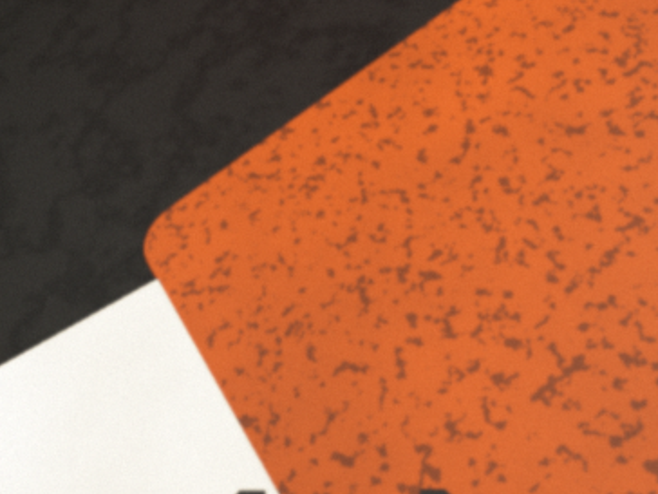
far object pixel (165, 275) vs pixel (150, 207): pixel (150, 207)
spatial distance pixel (595, 458) to pixel (165, 275) (inches): 4.8
pixel (543, 104) depth (inches): 7.4
pixel (517, 152) depth (from camera) (inches): 7.2
farthest of pixel (451, 181) and pixel (595, 458): pixel (451, 181)
pixel (149, 438) camera distance (inches): 6.8
pixel (149, 438) to pixel (543, 104) straight line (inches): 5.3
